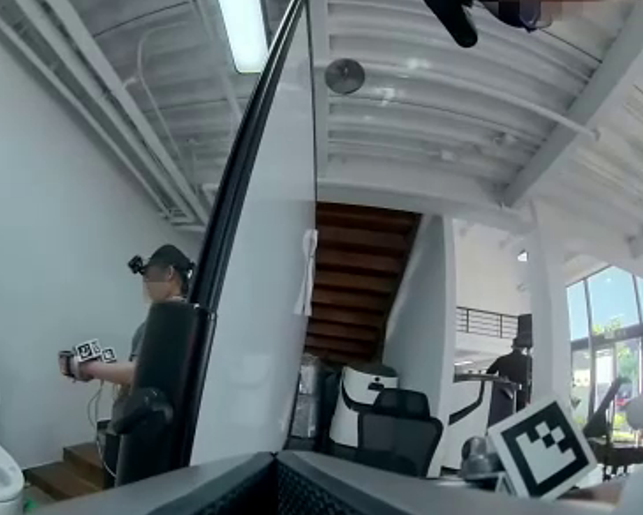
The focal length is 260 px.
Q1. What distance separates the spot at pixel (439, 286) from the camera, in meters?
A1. approximately 2.21 m

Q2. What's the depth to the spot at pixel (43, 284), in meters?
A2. approximately 1.16 m

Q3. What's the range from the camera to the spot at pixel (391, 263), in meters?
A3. approximately 2.91 m

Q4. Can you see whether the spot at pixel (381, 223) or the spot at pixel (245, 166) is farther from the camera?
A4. the spot at pixel (381, 223)

